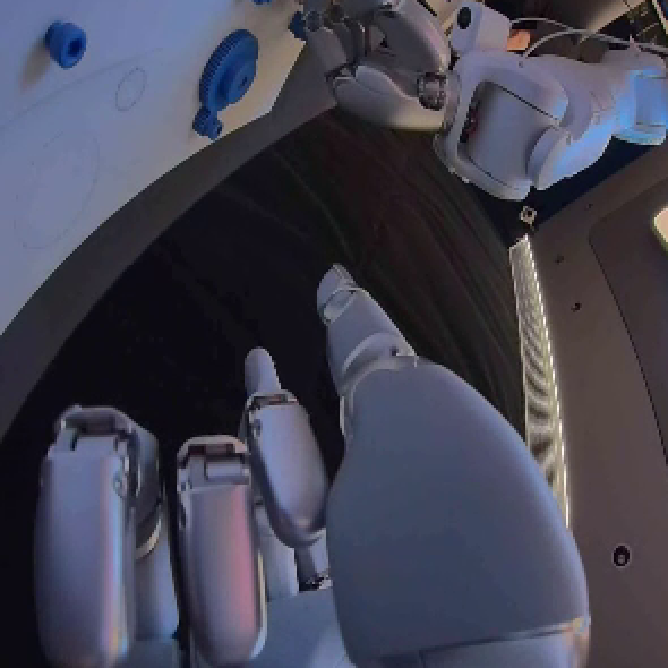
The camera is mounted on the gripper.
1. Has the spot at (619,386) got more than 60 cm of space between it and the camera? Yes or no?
yes
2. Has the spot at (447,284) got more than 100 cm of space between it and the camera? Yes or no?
yes
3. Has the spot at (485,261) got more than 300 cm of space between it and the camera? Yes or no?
no
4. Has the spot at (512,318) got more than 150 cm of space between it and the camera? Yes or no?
yes
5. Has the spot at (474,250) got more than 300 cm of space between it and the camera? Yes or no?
no
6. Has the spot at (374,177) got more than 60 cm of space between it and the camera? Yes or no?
yes
